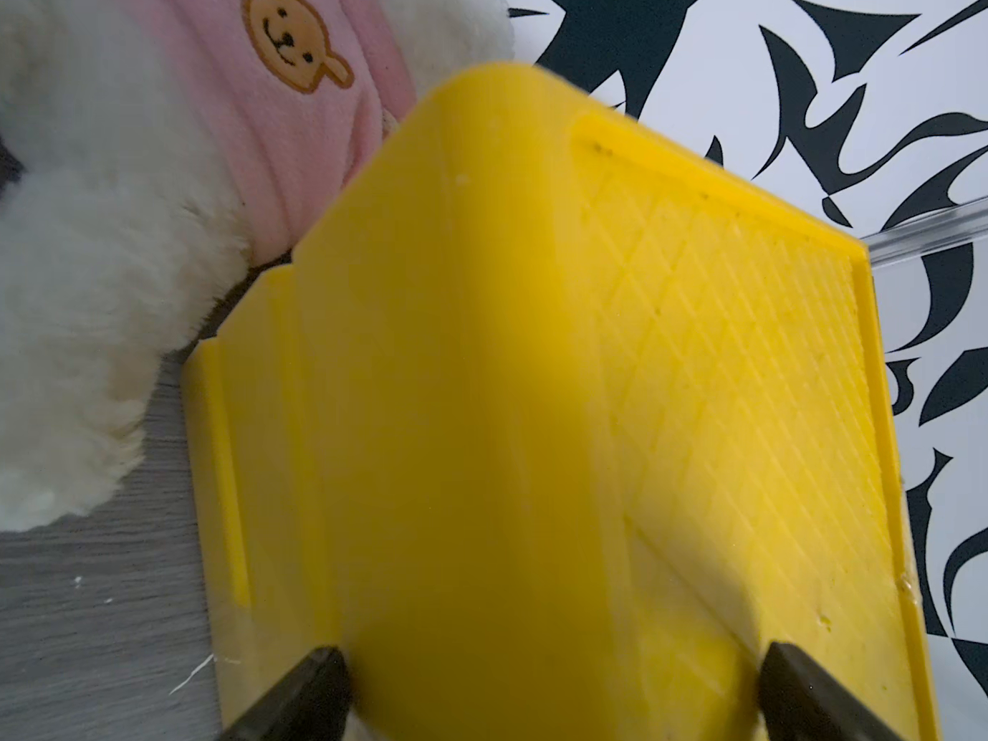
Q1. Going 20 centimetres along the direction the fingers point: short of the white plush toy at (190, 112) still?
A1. No

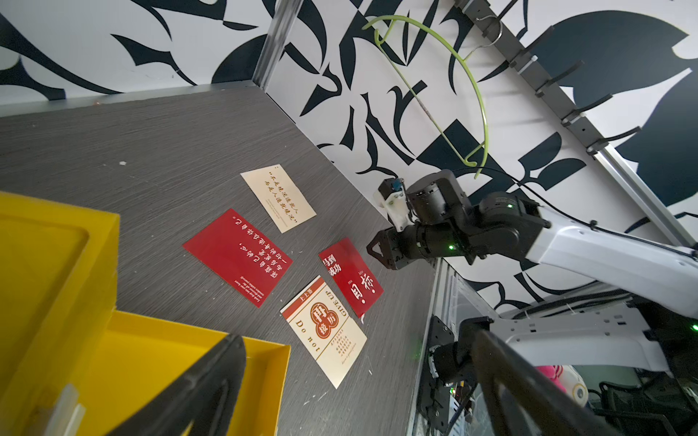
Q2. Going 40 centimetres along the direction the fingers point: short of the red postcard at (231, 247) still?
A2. No

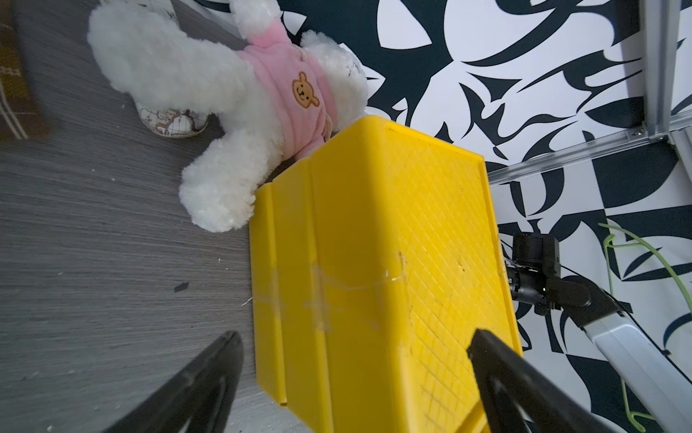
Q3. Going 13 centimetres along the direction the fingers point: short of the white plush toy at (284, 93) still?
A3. Yes

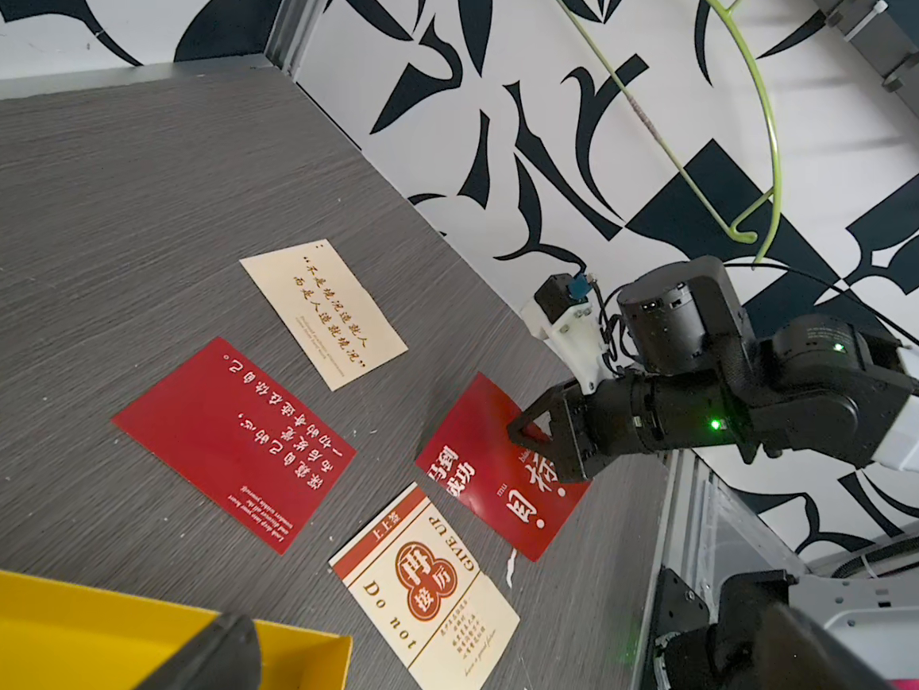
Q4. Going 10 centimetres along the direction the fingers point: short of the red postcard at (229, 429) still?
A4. Yes

